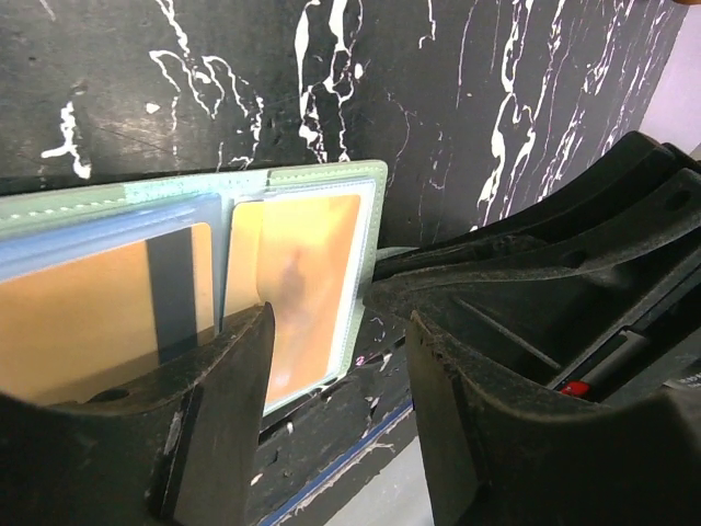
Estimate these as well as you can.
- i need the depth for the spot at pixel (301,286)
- I'd estimate 6.3 in.
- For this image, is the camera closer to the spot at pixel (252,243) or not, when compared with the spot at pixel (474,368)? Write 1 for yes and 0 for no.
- 0
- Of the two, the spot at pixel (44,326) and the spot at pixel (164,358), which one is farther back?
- The spot at pixel (164,358) is the more distant one.
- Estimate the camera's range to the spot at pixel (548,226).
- Around 6.7 in.
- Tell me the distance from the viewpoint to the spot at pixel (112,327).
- Its depth is about 4.2 in.
